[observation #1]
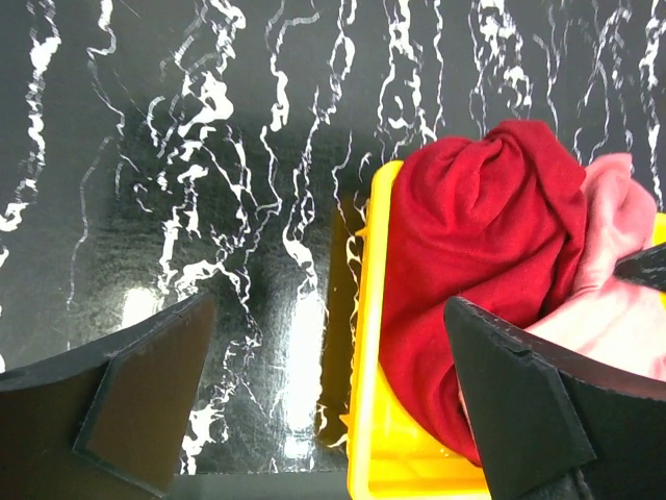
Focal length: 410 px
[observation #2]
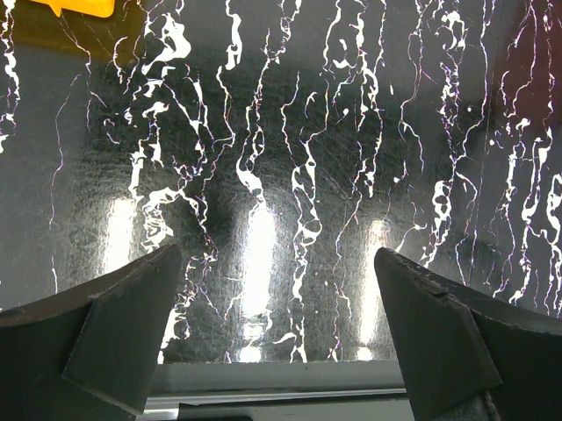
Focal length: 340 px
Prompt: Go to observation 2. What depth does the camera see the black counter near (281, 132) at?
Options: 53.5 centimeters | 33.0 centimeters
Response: 33.0 centimeters

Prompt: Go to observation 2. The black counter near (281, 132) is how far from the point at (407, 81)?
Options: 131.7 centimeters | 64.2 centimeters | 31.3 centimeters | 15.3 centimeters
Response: 15.3 centimeters

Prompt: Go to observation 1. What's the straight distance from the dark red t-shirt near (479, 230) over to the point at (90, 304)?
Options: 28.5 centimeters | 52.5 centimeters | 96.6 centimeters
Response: 28.5 centimeters

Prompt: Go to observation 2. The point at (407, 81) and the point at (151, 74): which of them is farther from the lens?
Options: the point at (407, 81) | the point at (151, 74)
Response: the point at (407, 81)

